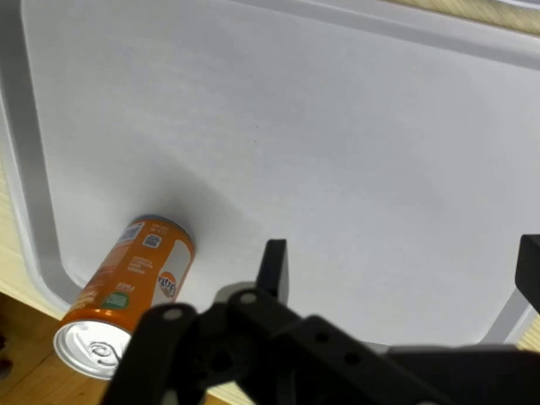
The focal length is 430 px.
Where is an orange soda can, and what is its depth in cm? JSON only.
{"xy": [131, 270], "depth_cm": 27.8}
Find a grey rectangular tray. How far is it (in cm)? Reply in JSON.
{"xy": [324, 146], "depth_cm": 29.2}
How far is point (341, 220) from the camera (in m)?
0.325
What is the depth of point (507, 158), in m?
0.291
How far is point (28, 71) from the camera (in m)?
0.270
